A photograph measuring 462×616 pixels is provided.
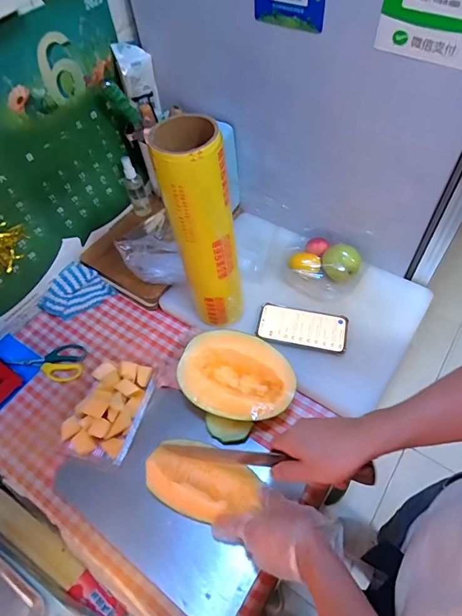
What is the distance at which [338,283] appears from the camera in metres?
0.770

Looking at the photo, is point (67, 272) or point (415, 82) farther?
point (67, 272)

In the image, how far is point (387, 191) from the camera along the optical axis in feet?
2.436

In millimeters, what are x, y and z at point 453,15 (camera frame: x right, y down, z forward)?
(264, -348, 466)

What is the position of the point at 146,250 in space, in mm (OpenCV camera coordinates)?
(-163, -110, 752)

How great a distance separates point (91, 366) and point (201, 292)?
26.9 centimetres

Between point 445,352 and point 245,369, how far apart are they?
139.1 centimetres

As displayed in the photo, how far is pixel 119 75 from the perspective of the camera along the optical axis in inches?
29.86

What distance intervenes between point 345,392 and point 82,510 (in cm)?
45.4

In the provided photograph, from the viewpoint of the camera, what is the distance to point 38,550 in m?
0.723

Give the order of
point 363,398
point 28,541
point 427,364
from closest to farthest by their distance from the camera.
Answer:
point 363,398, point 28,541, point 427,364

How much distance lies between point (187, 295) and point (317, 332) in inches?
10.42

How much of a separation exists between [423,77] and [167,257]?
0.494 meters

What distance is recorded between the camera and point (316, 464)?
433mm

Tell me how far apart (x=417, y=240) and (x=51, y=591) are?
0.873 metres

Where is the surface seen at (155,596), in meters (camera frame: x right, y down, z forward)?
(-0.102, 0.391, 0.532)

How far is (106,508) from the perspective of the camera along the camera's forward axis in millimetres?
589

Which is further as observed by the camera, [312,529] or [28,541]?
[28,541]

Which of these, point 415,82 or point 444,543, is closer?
point 444,543

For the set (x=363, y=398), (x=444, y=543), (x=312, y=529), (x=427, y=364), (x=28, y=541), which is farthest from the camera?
(x=427, y=364)

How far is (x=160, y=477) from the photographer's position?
557mm

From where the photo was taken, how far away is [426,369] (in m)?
1.711

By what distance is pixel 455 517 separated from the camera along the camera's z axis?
37.6 cm
